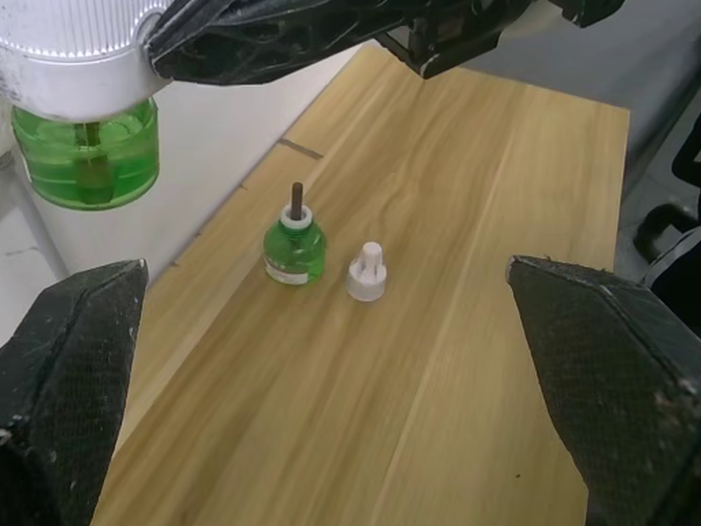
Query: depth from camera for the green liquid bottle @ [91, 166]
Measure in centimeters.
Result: The z-distance from the camera to the green liquid bottle @ [91, 166] is 16.4 centimeters.
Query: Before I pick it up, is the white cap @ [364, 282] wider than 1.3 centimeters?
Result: yep
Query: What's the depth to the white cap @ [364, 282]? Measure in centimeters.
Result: Measured from the camera, the white cap @ [364, 282] is 36.1 centimeters away.
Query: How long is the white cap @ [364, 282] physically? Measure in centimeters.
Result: The maximum extent of the white cap @ [364, 282] is roughly 4.0 centimeters.
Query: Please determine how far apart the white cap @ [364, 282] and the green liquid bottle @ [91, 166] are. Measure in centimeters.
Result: The 3D distance between the white cap @ [364, 282] and the green liquid bottle @ [91, 166] comes to 23.3 centimeters.
